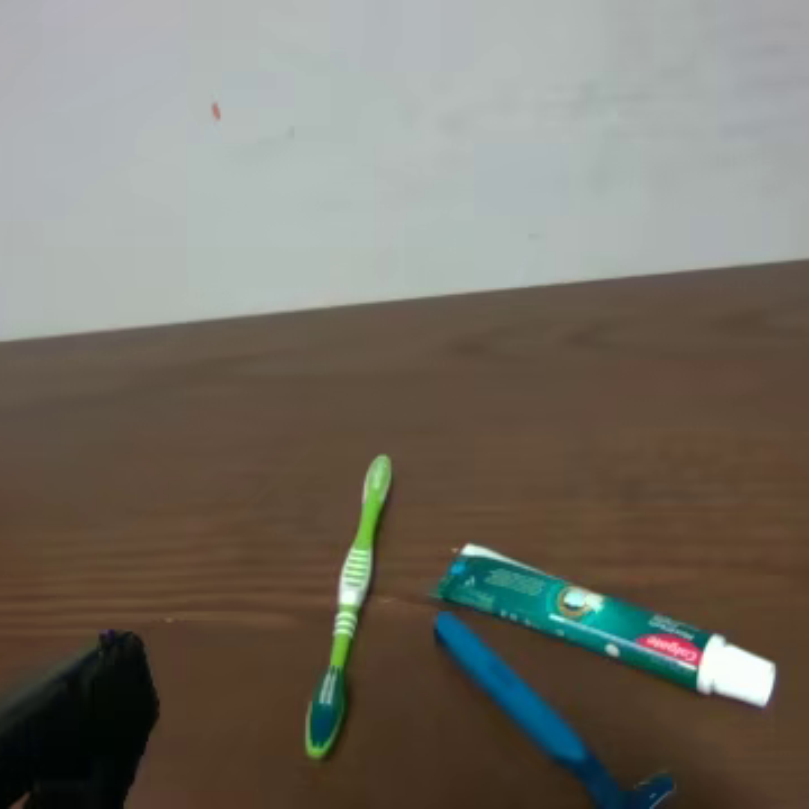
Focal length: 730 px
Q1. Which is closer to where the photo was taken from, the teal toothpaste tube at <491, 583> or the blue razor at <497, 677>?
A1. The blue razor

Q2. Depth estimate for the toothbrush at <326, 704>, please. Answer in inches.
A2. 10.8 inches

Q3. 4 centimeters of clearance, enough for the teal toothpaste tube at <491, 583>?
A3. Yes

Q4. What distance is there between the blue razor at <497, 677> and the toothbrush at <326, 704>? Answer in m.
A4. 0.065 meters

